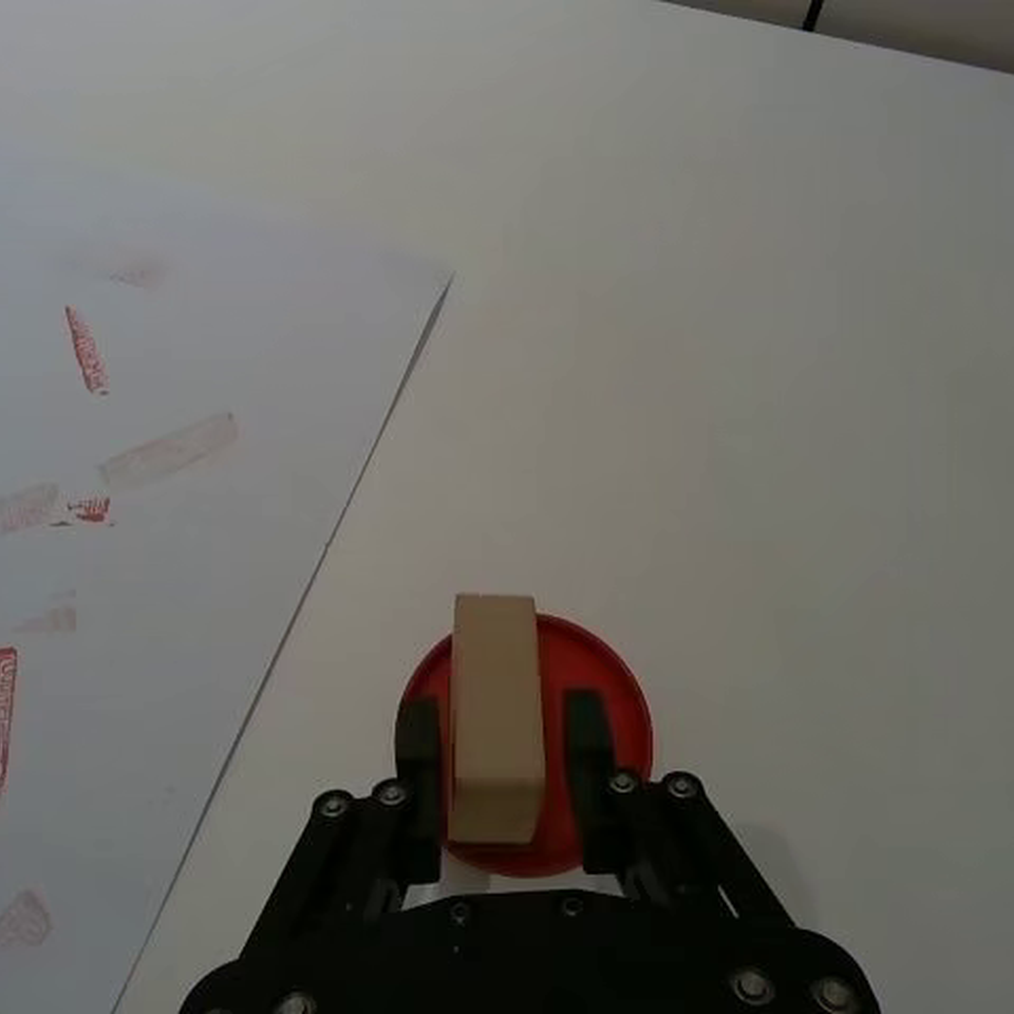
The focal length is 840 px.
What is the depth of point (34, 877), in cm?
20.5
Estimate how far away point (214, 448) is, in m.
0.249
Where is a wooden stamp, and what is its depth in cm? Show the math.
Location: (495, 719)
Endpoints: (496, 843), (500, 596)
Size in the image = sqrt((500 - 496)^2 + (843 - 596)^2) = 247 px
Actual size ≈ 5.0 cm
Depth = focal length * actual size / size in the image = 840 * 5.0 / 247 = 17.0 cm
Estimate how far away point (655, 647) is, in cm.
22.5
